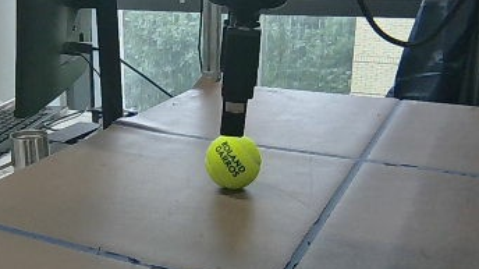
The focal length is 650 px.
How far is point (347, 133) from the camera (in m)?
1.026
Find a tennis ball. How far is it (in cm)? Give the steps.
Pixel: (233, 163)
Edges: (205, 162), (261, 162)
Size in the image = 261 - 205 = 56 px
Actual size: about 6.6 cm
Distance from the camera = focal length * actual size / size in the image = 650 * 6.6 / 56 = 76.6 cm
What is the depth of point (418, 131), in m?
1.019
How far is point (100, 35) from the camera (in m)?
1.201
